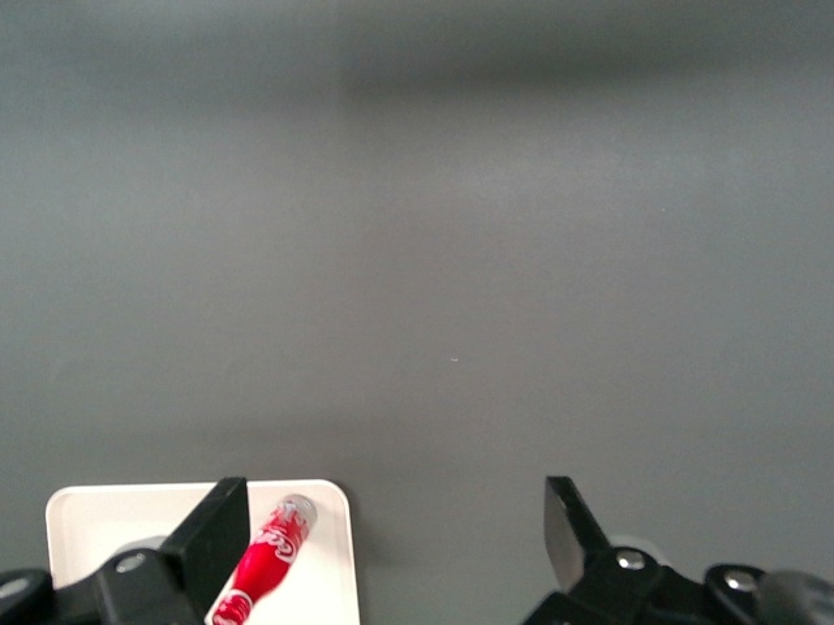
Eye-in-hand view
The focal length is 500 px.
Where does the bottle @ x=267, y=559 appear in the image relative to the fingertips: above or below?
The bottle @ x=267, y=559 appears below the fingertips in the image.

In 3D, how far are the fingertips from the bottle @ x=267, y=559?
The fingertips are 0.369 m from the bottle @ x=267, y=559.

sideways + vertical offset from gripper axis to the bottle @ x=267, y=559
The in-plane displacement from the gripper axis to the bottle @ x=267, y=559 amounts to 0.133 m to the left and 0.208 m down.

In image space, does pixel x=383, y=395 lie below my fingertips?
No.

